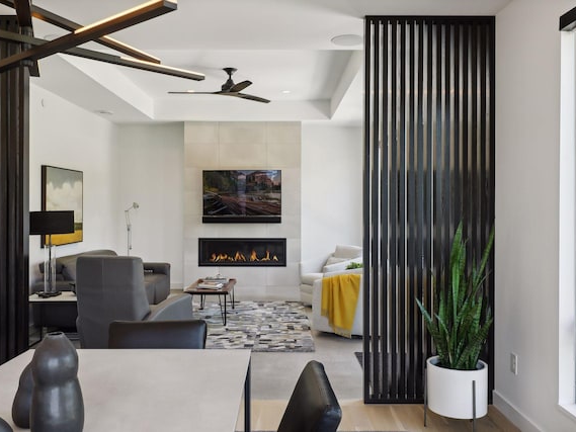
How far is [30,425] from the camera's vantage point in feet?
3.62

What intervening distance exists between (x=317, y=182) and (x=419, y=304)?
504 cm

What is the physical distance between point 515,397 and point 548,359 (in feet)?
1.56

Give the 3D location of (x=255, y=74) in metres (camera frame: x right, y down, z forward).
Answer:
(-0.38, -1.66, 5.84)

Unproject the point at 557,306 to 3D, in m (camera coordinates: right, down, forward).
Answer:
(1.34, 0.45, 2.52)

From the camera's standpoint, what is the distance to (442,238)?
3.31 metres

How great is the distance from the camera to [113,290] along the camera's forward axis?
3.53 metres

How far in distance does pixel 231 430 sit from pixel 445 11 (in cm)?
289

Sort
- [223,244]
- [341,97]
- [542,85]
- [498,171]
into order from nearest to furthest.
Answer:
[542,85] < [498,171] < [341,97] < [223,244]

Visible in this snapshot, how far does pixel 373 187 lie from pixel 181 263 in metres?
5.17

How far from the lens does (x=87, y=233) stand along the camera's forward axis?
21.7 feet

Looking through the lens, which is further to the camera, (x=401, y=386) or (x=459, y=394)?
(x=401, y=386)

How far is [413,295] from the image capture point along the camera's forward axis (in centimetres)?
328

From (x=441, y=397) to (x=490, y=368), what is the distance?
670 mm

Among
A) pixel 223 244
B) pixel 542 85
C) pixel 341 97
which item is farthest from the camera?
pixel 223 244

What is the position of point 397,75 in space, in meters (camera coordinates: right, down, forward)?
(0.74, -0.95, 3.38)

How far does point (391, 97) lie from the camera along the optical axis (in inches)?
131

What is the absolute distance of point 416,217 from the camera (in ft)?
10.9

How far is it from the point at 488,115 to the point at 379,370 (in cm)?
183

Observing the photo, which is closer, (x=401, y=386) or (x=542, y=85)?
(x=542, y=85)

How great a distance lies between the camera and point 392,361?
3291 mm

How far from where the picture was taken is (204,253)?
743 cm
